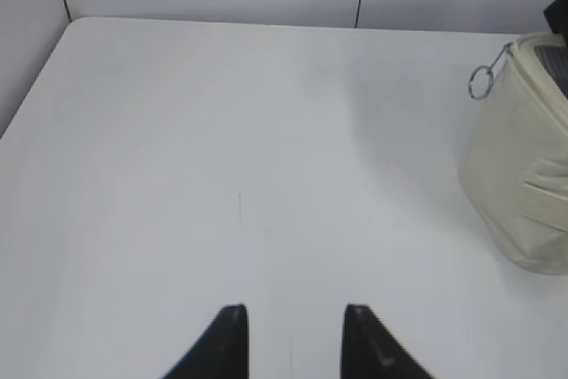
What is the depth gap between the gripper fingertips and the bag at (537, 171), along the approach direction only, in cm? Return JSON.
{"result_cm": 24.9}

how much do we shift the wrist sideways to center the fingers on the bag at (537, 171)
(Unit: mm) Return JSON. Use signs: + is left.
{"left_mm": -176}

